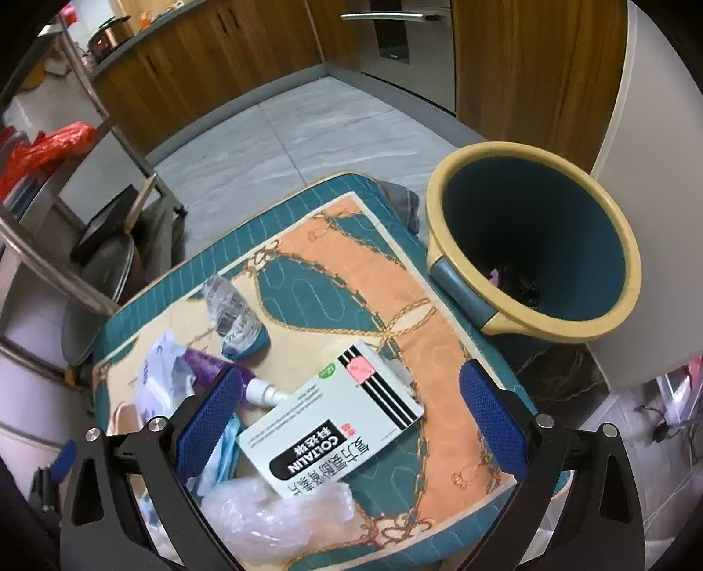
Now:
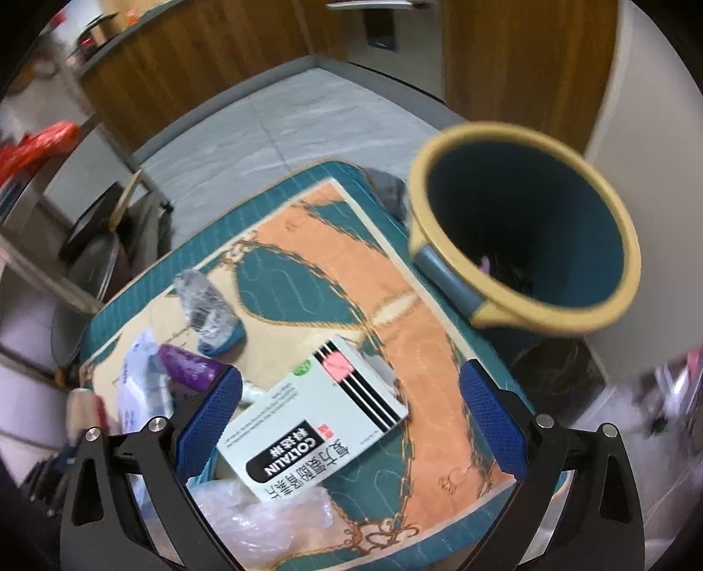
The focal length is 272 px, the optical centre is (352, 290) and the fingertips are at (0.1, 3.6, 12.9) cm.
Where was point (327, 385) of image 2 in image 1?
[350, 386]
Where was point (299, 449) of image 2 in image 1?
[323, 447]
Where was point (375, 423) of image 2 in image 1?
[393, 422]
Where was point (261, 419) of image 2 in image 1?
[286, 419]
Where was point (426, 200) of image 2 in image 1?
[441, 215]
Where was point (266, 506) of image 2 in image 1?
[288, 502]
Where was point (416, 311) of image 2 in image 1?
[432, 319]
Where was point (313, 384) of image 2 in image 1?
[337, 386]
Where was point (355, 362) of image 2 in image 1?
[377, 366]
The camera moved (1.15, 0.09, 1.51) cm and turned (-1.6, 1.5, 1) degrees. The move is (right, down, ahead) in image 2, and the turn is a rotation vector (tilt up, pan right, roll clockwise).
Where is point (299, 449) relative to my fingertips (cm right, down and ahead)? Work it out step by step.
Same point in image 1: (323, 447)
Lens distortion: too large to triangulate
Depth by eye ~ 15.2 cm
Right of the camera ~ -3.4 cm
Down from the camera ~ 10.3 cm
Offset = (right, down, depth) - fingertips = (-3.4, 10.3, 15.2) - (0.1, 3.6, 12.9) = (-3.5, 6.7, 2.3) cm
Is that point where the fingertips would close? no
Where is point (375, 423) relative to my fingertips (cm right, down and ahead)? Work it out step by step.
Same point in image 1: (393, 422)
Lens distortion: too large to triangulate
Depth by eye ~ 15.6 cm
Right of the camera ~ 1.4 cm
Down from the camera ~ 8.4 cm
Offset = (right, down, depth) - fingertips = (1.4, 8.4, 15.6) - (0.1, 3.6, 12.9) = (1.3, 4.8, 2.7) cm
Is that point where the fingertips would close? no
